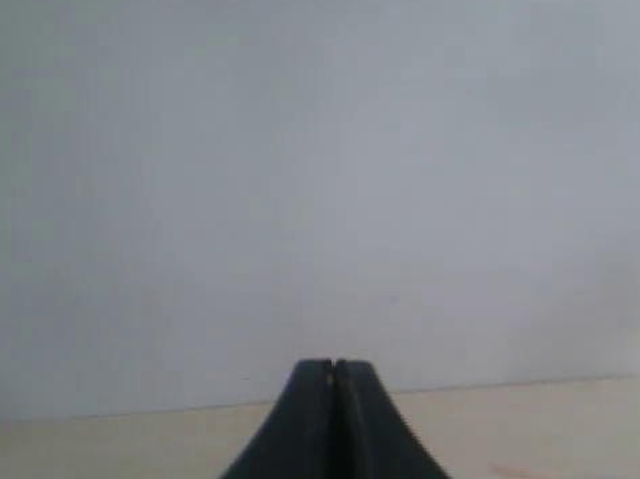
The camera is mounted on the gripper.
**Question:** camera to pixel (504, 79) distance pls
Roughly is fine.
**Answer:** I'd estimate 63 cm.

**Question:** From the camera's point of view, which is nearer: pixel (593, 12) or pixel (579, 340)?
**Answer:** Pixel (593, 12), by the look of it.

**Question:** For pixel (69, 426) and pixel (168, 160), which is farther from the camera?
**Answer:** Pixel (69, 426) is further.

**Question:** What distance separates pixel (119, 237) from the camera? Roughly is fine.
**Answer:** The camera is 67 cm from pixel (119, 237).

